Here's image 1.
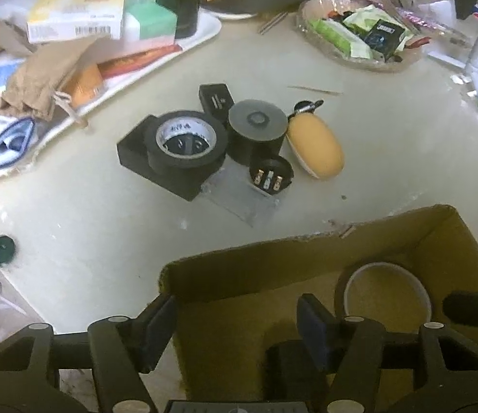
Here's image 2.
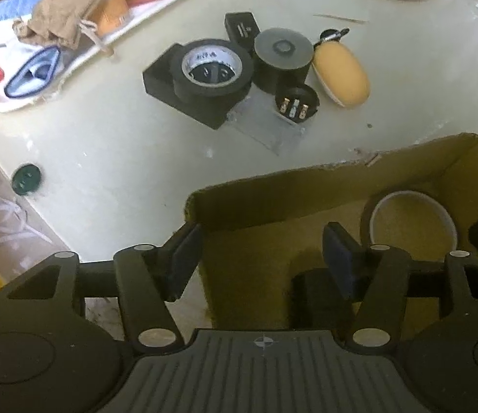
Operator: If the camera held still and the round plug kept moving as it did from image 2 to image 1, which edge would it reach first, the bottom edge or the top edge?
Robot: The bottom edge
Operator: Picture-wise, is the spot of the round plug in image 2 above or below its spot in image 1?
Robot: Above
